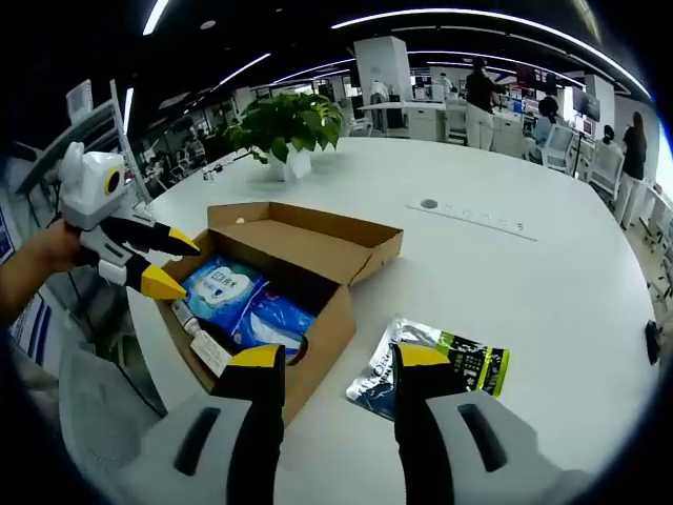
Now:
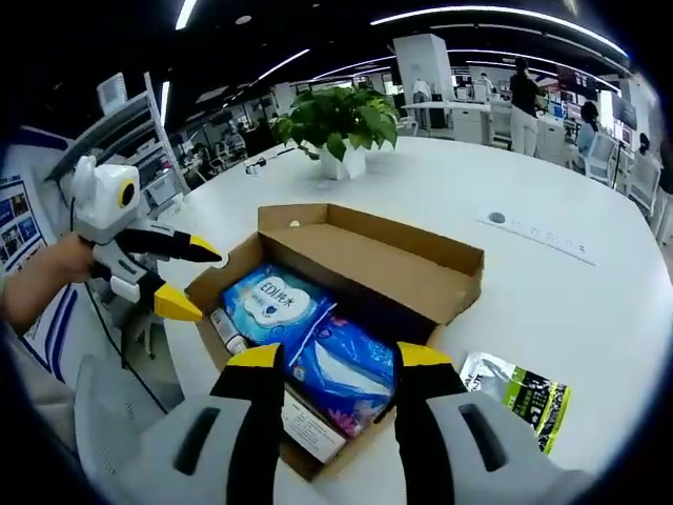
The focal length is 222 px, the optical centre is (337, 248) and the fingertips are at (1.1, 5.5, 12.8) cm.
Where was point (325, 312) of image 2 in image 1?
[260, 288]
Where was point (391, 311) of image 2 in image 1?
[308, 281]
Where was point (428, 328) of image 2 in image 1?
[333, 290]
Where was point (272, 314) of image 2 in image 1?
[219, 295]
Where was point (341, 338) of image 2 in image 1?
[273, 309]
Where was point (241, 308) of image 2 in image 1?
[195, 295]
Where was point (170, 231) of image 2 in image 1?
[151, 222]
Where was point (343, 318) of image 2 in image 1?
[276, 294]
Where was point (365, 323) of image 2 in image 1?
[294, 296]
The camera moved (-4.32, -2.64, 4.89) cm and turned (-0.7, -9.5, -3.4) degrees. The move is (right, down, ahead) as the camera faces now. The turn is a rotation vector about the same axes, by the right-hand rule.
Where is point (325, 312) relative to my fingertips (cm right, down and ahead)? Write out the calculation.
Match in image 1: (260, 288)
Lens distortion: small
Corrected for the turn = (260, 288) rotated by (0.7, 9.5, 3.4) degrees = (297, 280)
Shift in y = 280 − 312 = -32 px
Pixels from centre = 280 − 248 = 32 px
Depth = (focal length × move down − pixels from centre × move ahead) / shift = (222 × (-2.64) − 32 × 4.89) / (-32) = (-586.08 − 156.48) / (-32) = -742.56 / (-32) = 23.2 cm
Right of the camera ≈ -1.3 cm
Down from the camera ≈ 6.9 cm
Offset = (right, down, depth) − fingertips = (-1.3, 6.9, 23.2) − (1.1, 5.5, 12.8) = (-2.4, 1.4, 10.4) cm
Would closing now pinch that exact spot? no
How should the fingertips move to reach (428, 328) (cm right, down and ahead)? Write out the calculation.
Match in image 1: (333, 290)
Lens distortion: too large to triangulate
Estimated depth ≈ 16.3 cm
Right of the camera ≈ 7.5 cm
Down from the camera ≈ 6.6 cm
Offset = (right, down, depth) − fingertips = (7.5, 6.6, 16.3) − (1.1, 5.5, 12.8) = (6.4, 1.1, 3.5) cm
Would closing now pinch that exact spot? no
